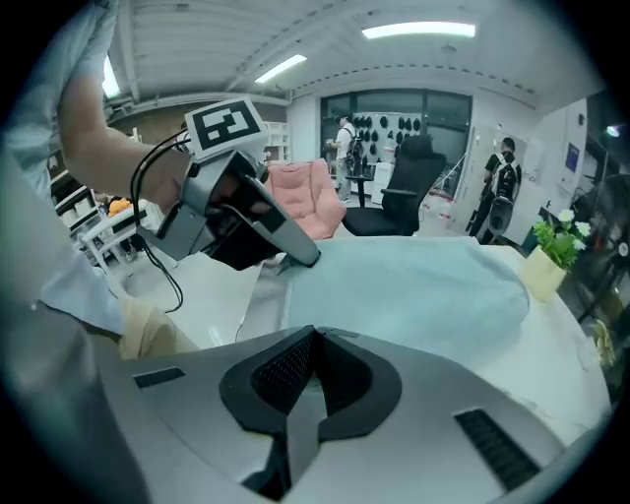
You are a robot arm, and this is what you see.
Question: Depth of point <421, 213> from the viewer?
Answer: 236.8 cm

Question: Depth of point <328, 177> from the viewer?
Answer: 117.6 cm

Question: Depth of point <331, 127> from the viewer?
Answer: 318.6 cm

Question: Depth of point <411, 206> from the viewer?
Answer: 92.6 cm

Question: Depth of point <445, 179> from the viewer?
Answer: 215.5 cm

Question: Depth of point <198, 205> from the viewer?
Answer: 9.9 cm

